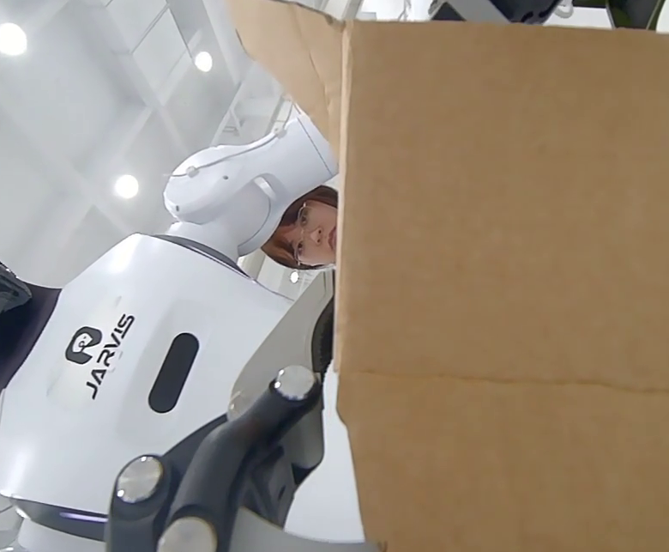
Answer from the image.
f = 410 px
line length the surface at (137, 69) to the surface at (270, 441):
5.18 metres
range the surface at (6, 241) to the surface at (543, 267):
5.02 metres
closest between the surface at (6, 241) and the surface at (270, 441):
The surface at (270, 441)
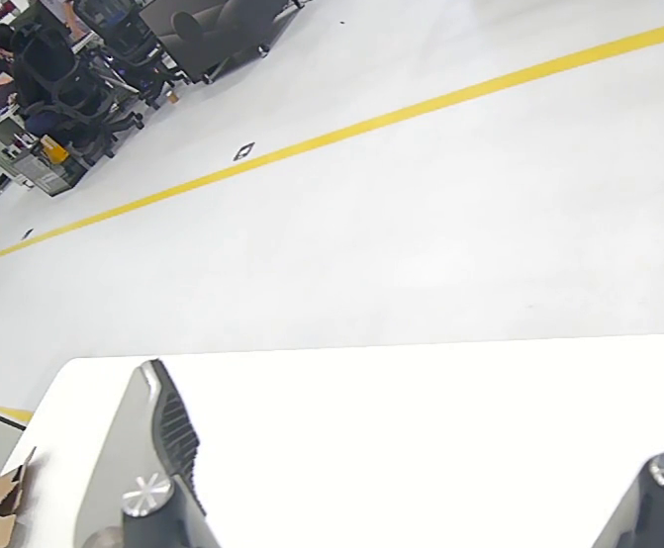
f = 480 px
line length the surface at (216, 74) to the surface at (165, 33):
0.63 metres
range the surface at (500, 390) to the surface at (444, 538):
0.11 metres
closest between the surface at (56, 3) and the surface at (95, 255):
The surface at (95, 255)
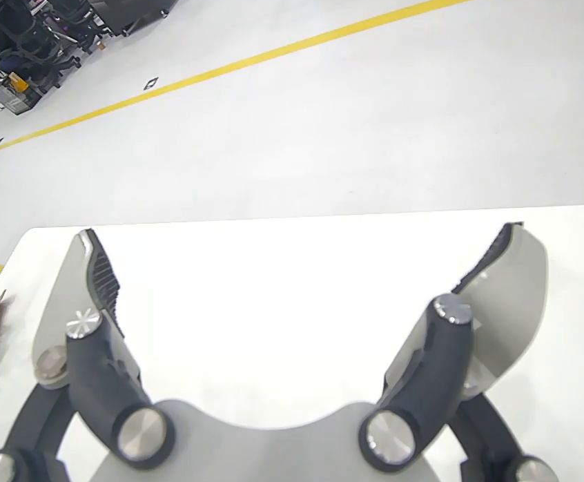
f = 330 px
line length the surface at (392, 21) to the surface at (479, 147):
0.91 metres
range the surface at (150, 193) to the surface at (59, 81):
2.95 metres
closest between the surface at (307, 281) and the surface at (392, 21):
The surface at (307, 281)
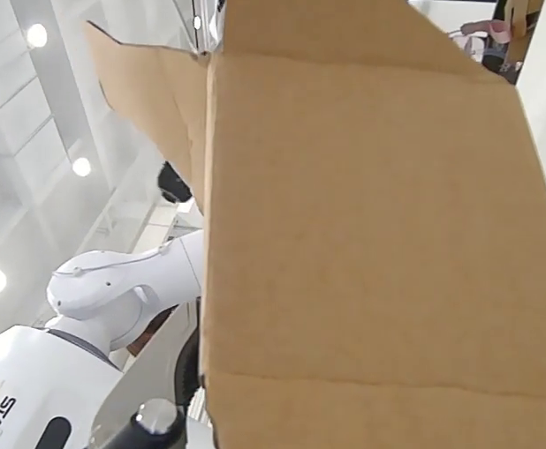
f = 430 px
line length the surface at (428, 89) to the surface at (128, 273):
0.51 metres
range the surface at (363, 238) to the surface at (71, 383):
0.42 metres
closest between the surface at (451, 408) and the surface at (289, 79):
The surface at (451, 408)
